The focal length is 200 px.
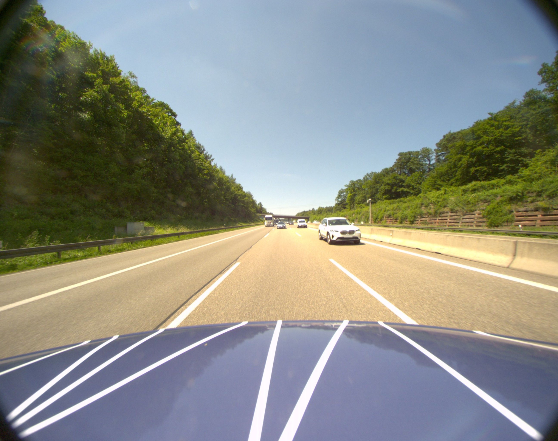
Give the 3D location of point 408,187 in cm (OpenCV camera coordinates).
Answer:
(4944, -1349, 7552)

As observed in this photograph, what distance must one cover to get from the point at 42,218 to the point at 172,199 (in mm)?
19736

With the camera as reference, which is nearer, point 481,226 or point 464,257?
point 464,257

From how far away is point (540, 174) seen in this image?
77.0 ft

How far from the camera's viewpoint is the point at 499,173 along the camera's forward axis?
145ft

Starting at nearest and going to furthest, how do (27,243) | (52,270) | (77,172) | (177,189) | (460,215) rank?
(52,270)
(27,243)
(77,172)
(460,215)
(177,189)

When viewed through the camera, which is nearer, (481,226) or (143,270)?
(143,270)

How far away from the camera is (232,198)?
247ft

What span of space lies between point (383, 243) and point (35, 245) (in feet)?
60.9

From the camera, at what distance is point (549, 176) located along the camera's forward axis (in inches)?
886

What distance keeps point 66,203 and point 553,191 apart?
47.6 metres

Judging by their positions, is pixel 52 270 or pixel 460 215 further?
pixel 460 215

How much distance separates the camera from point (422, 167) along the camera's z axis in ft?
245

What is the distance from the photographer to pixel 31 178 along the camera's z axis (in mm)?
14204

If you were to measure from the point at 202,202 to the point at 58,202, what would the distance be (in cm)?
2883

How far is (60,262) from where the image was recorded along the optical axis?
8732 millimetres

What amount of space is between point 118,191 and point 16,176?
6.27 metres

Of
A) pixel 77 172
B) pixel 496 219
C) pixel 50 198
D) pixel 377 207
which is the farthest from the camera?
pixel 377 207

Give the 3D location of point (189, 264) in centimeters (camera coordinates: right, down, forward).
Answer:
(-377, 171, 811)

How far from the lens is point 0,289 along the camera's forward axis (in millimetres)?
5498

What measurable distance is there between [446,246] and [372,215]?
60562 mm

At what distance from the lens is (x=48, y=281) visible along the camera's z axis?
6.16 metres

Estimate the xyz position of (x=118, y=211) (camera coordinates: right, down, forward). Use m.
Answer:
(-15.39, -1.08, 18.63)
